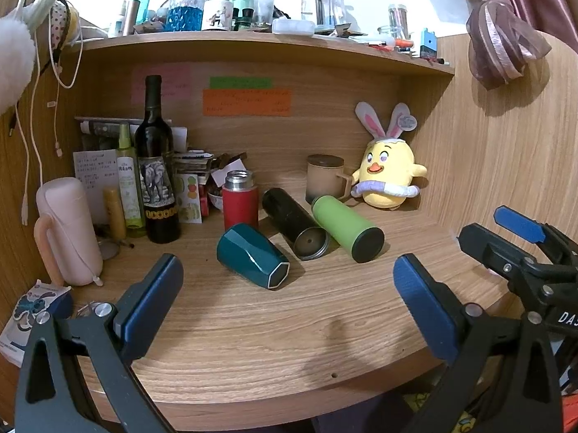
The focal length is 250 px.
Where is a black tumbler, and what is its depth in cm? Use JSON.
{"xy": [308, 240], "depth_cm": 40.3}
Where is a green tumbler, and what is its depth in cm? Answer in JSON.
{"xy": [351, 230], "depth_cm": 39.7}
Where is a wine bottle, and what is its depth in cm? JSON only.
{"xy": [154, 153], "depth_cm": 36.9}
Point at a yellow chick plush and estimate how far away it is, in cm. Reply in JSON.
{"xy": [386, 173], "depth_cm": 56.1}
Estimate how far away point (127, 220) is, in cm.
41.1
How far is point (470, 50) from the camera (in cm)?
32.4
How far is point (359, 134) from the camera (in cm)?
66.9
